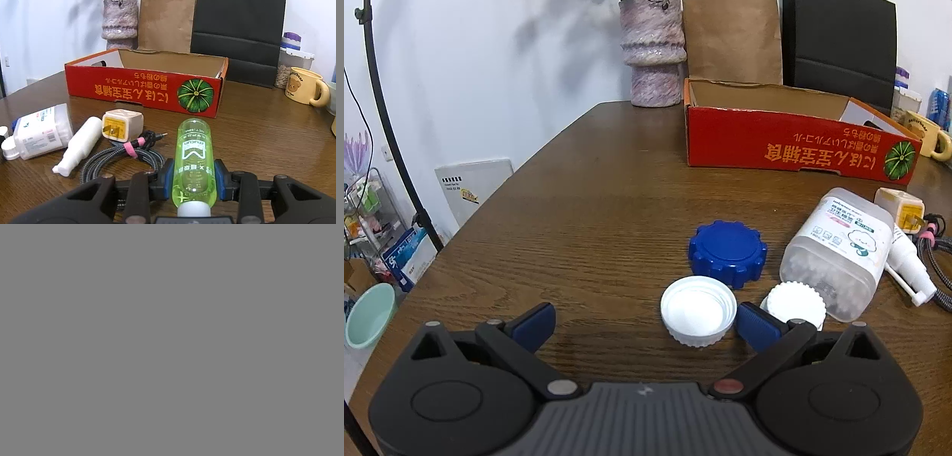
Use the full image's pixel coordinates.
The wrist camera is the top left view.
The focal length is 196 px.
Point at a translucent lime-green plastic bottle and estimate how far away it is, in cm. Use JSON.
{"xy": [194, 159], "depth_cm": 12.3}
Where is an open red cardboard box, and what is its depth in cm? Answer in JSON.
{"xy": [144, 87], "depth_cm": 32.4}
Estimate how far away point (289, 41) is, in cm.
47.9
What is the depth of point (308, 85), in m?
0.427
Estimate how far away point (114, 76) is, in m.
0.324
